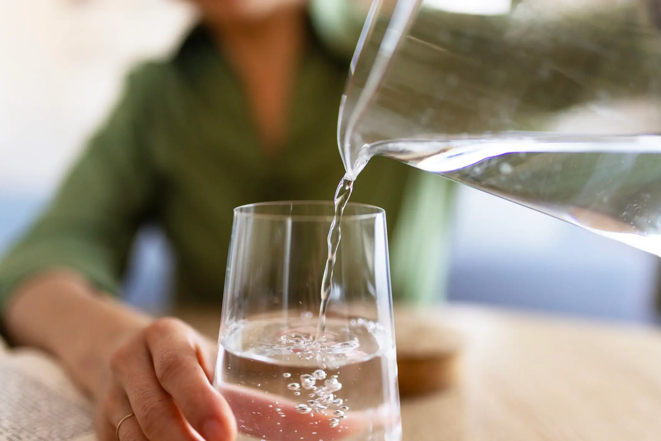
The blurred wooden object at <425, 352> is how far from the camera? 20.0 inches
Pixel <472, 73> is how far from the camera? 15.0 inches
Pixel <426, 19> is how far from the camera? 15.1 inches
The glass rim is how far from the camera? 15.9 inches
Pixel <47, 302> is how far from the camera? 23.3 inches
Pixel <576, 173> is how far from the camera? 13.7 inches
Not the pixel distance, the real one: how far is the glass rim at <307, 217> from the blurred wooden object at <425, 352>? 5.8 inches
How long would a straight line from pixel <576, 173> to pixel <472, 73> be? 2.7 inches
